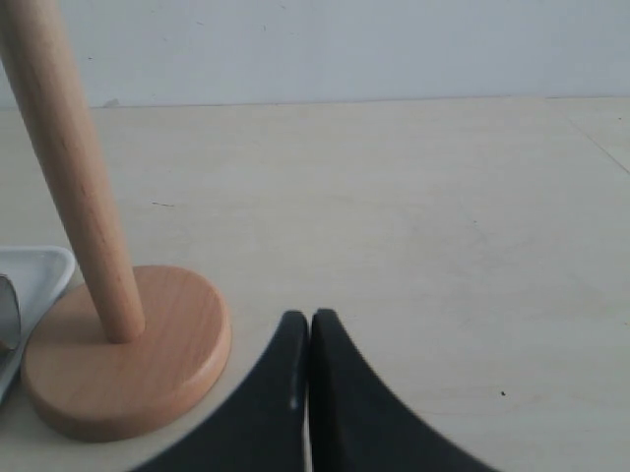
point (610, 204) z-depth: 46.8cm.
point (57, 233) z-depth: 44.0cm.
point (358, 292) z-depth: 37.4cm.
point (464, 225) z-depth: 44.2cm.
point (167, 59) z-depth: 63.5cm.
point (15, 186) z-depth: 50.7cm.
